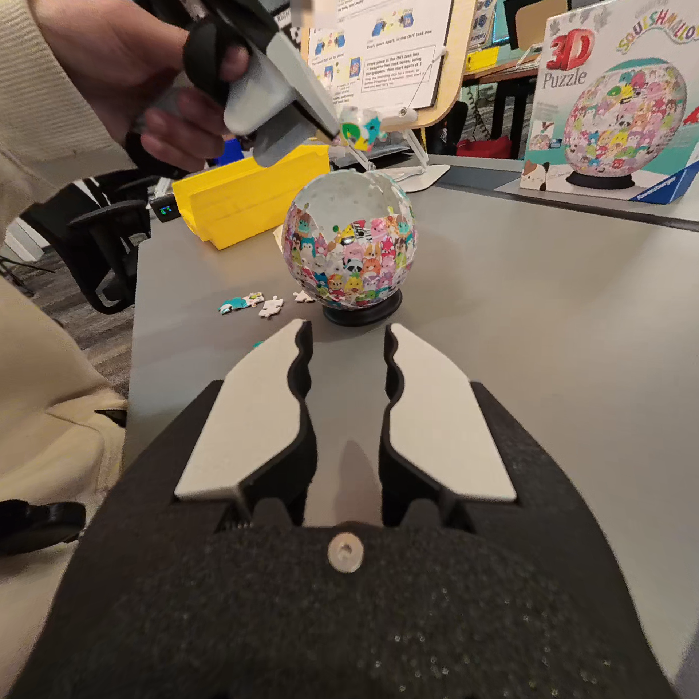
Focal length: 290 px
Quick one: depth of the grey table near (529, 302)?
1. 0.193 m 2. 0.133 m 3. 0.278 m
3. 0.278 m
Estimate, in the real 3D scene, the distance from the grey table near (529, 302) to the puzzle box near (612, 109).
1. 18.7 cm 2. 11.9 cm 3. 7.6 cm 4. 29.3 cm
4. 29.3 cm
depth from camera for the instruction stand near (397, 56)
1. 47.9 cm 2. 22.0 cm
1. 47.9 cm
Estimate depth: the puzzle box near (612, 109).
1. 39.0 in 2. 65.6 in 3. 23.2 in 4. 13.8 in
4. 13.8 in
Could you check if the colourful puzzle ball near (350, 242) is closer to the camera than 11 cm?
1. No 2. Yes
1. No
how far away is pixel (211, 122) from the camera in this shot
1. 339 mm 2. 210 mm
2. 210 mm
